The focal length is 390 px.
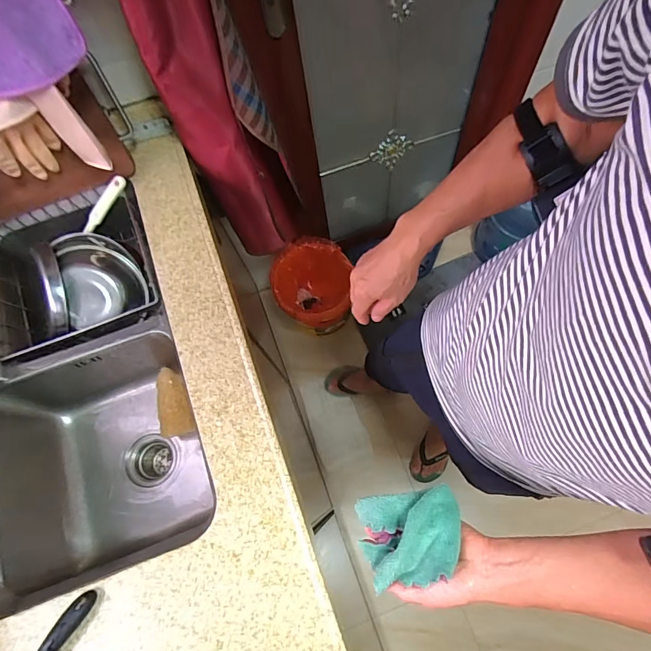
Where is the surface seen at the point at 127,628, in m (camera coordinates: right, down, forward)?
(-0.275, 0.428, 0.538)

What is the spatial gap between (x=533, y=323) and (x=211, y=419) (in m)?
0.496

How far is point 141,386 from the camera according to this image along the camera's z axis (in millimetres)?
906

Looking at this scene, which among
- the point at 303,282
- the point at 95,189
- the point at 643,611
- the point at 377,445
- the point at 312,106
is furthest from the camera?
the point at 303,282

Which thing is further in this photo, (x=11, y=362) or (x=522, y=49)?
(x=522, y=49)

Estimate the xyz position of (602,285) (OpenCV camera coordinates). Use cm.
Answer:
(16.6, -2.3, 22.6)

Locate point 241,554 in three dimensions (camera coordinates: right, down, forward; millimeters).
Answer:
(-119, 336, 555)

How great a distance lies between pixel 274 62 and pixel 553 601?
1.057m

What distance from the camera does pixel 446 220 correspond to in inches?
17.52

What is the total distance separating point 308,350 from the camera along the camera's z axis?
4.883 ft

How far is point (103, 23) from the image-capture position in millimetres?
712

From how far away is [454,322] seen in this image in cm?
50.0

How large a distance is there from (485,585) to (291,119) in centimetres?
115.2

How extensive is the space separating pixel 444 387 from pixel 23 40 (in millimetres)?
718

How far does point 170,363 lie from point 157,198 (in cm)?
33.2

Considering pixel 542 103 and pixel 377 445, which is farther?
pixel 377 445

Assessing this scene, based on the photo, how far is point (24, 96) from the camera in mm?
626

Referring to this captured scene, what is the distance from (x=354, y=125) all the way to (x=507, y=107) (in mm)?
454

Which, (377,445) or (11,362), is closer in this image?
(11,362)

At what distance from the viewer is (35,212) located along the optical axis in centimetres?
86.0

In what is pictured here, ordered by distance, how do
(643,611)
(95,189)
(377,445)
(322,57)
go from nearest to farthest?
(643,611) < (95,189) < (322,57) < (377,445)

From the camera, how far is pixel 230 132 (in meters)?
0.816

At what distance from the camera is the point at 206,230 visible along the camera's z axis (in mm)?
780
